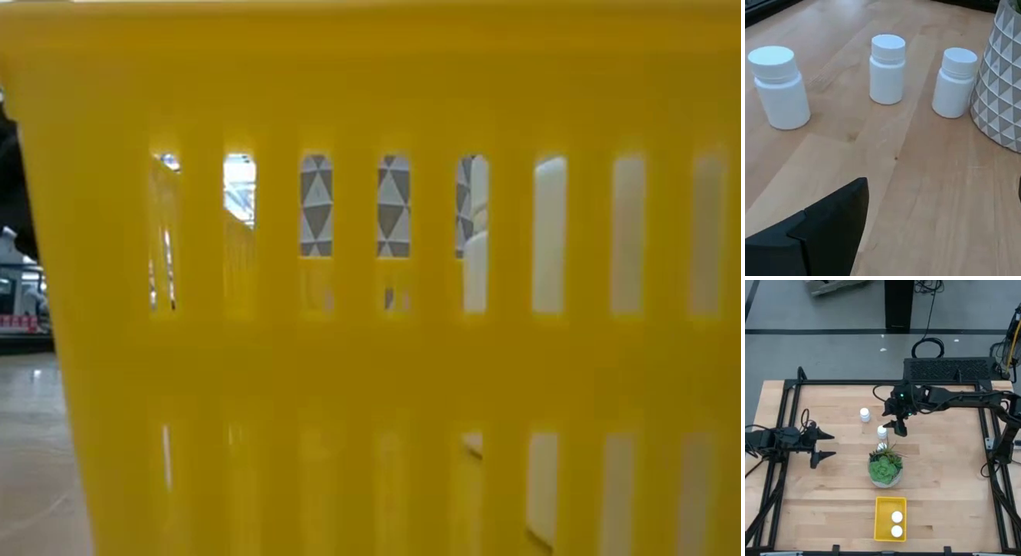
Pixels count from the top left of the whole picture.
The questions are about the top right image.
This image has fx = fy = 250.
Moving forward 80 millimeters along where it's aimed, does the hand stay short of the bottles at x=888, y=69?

yes

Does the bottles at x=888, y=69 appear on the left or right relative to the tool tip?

left

